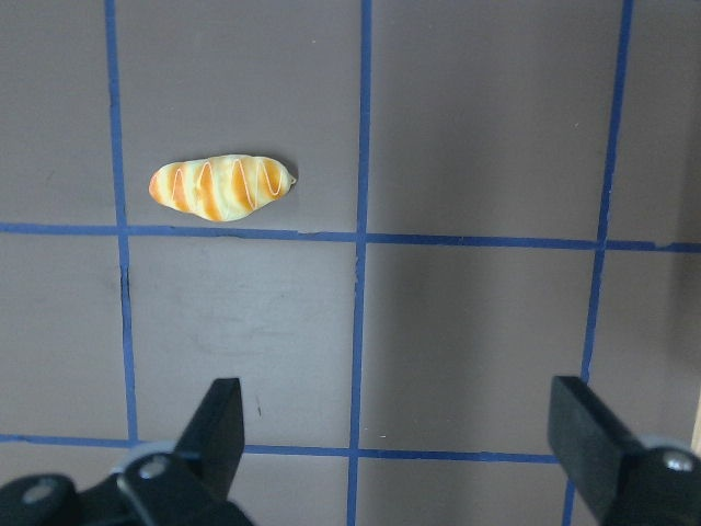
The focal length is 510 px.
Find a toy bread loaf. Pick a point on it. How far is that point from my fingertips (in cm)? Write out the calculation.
Where the fingertips would meet: pixel (396, 385), depth ≈ 15.9 cm
Toy bread loaf: pixel (225, 186), depth ≈ 46.5 cm
Ahead = object depth - fingertip depth = 46.5 - 15.9 = 30.6 cm
Right of the fingertips ≈ -13.3 cm
Down from the fingertips ≈ -10.6 cm
Distance = √(ahead² + right² + down²) = √(30.6² + (-13.3)² + (-10.6)²) = 35.0 cm
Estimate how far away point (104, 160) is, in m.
0.499
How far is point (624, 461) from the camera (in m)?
0.107
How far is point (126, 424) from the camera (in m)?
0.555
